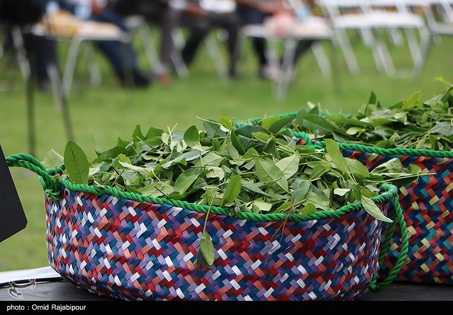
Depth estimate for the basket handle at column 385, row 247, please. Reply in plain English. Answer: That's 1.37 m.
How far away from the viewer does the pile of green leaves at column 232, row 171 sit? Reply in plain English. Answer: 1.27 m, roughly.
Is the woven basket at column 242, row 247 nearer than 1.9 m to the camera or not? Yes or no? Answer: yes
